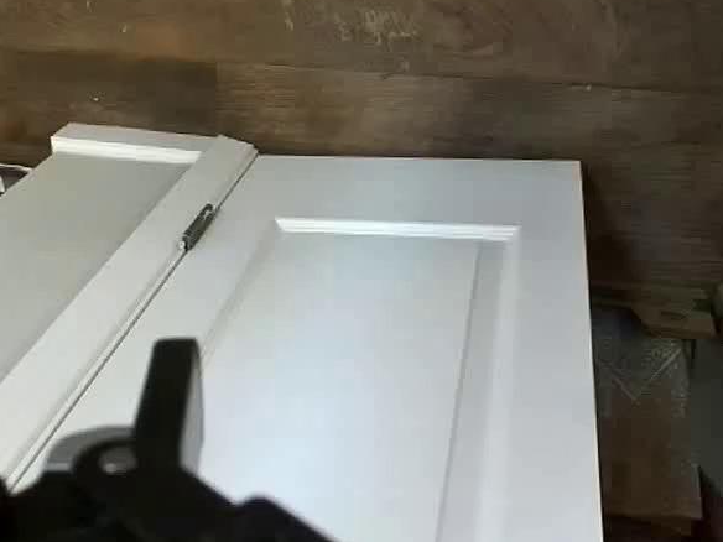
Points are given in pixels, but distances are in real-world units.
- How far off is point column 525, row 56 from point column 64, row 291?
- 68 centimetres or so.
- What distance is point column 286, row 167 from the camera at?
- It's 132 centimetres away.
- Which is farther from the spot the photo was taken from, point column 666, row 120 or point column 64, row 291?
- Point column 666, row 120 lies farther out.
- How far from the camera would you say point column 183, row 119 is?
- About 139 centimetres.
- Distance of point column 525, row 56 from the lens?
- Roughly 125 centimetres from the viewpoint.
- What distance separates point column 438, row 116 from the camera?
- 131 centimetres, roughly.
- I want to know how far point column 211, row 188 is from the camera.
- Approximately 123 centimetres.
